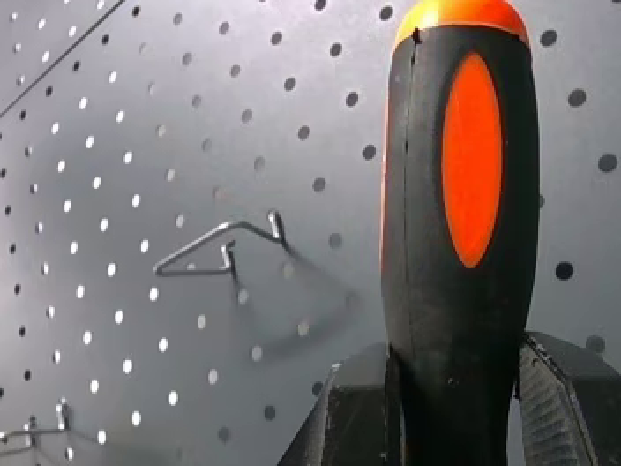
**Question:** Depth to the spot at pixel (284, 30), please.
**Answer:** 0.303 m

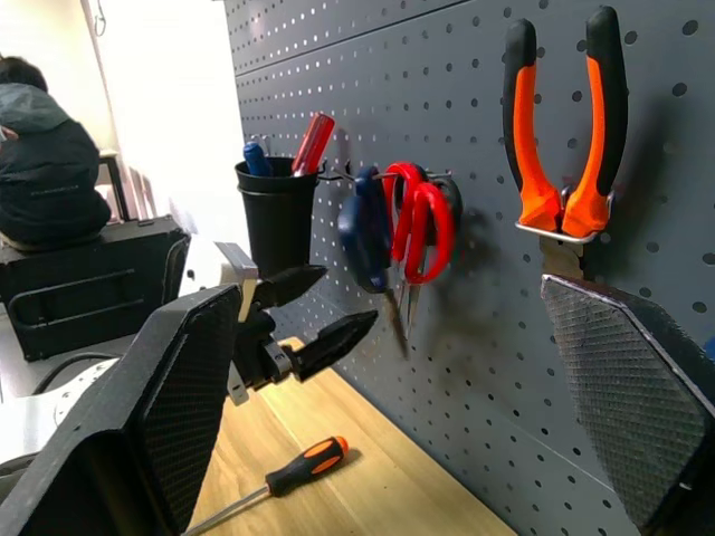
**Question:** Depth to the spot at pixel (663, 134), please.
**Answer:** 0.203 m

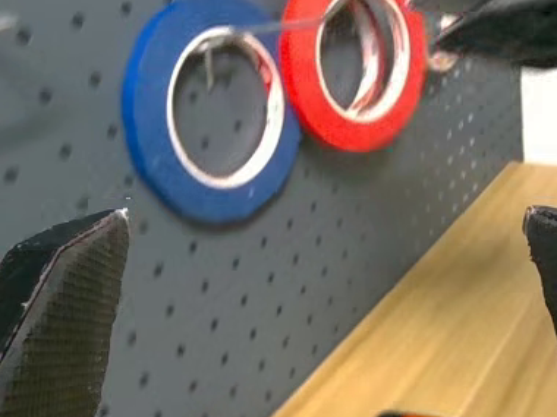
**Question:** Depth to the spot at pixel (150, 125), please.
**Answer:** 0.252 m

